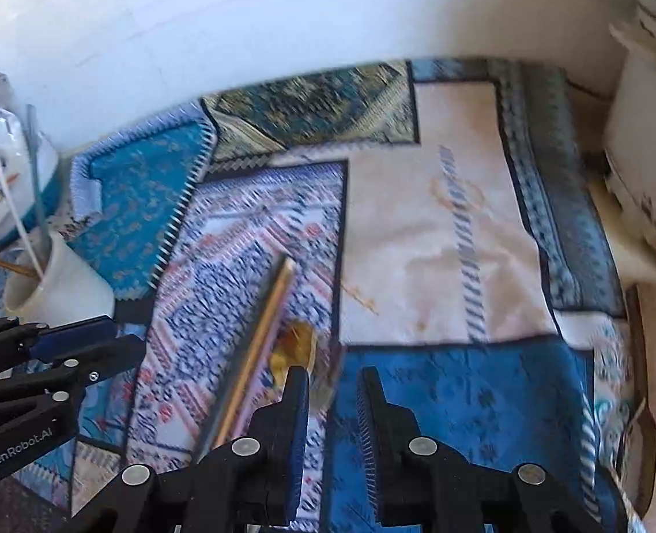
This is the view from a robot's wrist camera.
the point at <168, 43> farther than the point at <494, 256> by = 6.2 centimeters.
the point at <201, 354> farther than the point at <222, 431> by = 3.9 centimeters.
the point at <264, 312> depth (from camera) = 27.6 centimeters.
